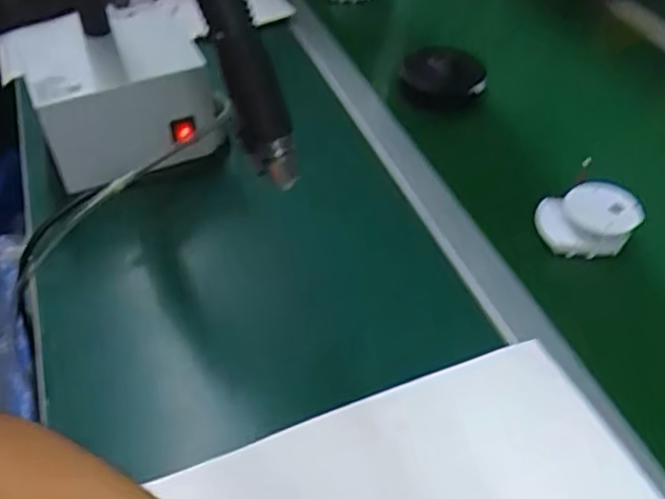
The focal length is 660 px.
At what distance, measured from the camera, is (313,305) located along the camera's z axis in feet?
2.089

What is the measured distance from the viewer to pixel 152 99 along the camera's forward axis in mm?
606

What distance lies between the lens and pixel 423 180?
2.092ft

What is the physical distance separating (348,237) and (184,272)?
161 millimetres

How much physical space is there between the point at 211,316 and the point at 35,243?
171 mm

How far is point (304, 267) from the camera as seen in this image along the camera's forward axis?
0.612 metres

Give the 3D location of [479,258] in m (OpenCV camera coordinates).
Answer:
(0.154, 0.009, 0.695)

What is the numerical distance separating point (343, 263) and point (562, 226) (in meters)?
0.198

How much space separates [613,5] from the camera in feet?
3.242

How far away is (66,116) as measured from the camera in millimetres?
598

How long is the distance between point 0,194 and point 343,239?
1159 mm

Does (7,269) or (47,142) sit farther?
(7,269)

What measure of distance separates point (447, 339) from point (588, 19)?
0.621m

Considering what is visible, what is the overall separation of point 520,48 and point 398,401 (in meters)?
0.776

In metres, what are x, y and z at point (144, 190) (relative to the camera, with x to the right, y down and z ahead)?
(-0.178, -0.056, 0.627)

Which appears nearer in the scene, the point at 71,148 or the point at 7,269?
the point at 71,148

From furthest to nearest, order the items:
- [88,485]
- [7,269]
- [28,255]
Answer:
1. [7,269]
2. [28,255]
3. [88,485]

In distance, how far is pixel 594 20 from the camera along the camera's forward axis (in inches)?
39.60

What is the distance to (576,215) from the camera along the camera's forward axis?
60.1cm

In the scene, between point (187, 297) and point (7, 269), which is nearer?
point (187, 297)

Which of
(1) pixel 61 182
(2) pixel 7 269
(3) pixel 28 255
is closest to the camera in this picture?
(3) pixel 28 255

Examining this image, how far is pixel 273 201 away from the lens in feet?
1.929

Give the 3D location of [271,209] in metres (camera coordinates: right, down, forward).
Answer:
(-0.055, -0.035, 0.591)
